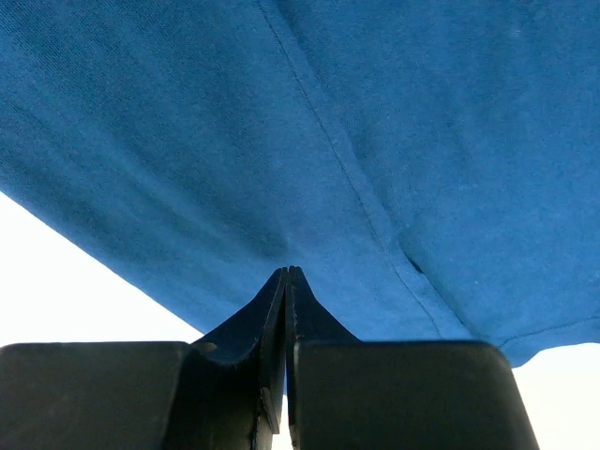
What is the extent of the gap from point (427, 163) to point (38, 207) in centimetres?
15.4

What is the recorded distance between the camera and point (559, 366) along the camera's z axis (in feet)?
0.791

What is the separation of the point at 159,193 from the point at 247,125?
4.8cm

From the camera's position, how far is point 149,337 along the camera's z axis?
222 mm

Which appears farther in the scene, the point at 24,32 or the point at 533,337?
the point at 533,337

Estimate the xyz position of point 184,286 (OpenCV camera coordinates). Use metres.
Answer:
(-0.058, 0.029, 0.184)

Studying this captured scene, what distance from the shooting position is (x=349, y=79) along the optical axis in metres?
0.116

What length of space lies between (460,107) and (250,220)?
0.090m

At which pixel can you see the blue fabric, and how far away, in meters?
[280, 112], 0.123 meters

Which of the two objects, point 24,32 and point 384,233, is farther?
point 384,233

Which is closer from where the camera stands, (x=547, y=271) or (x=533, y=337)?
(x=547, y=271)

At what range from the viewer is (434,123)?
0.411 feet

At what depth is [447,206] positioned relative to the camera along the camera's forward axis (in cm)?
15.0

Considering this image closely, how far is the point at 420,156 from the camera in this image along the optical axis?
5.29 inches

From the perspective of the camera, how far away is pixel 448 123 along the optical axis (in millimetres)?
125

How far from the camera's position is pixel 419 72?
11.4cm

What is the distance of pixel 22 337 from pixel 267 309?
20.7 cm

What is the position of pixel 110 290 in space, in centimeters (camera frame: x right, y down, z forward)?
(-9.9, 3.2, 19.0)
